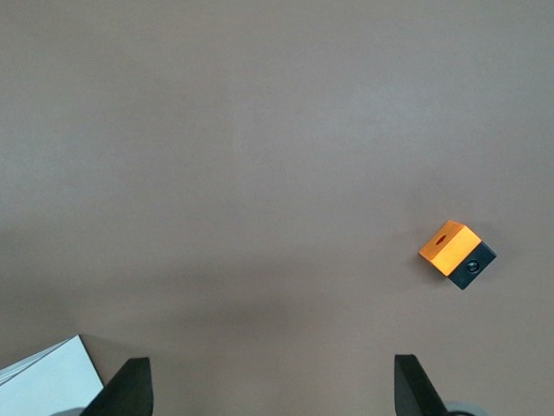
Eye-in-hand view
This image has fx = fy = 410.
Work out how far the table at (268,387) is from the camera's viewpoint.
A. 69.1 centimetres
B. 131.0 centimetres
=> A.
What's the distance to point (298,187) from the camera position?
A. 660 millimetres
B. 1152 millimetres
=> A.
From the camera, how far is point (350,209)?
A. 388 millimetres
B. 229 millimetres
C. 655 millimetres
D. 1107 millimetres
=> C.
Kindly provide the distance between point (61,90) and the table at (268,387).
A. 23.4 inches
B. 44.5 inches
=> A.
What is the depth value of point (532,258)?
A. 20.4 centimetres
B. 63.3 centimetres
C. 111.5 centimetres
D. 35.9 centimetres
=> B.
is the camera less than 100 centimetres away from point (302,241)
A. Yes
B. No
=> A.
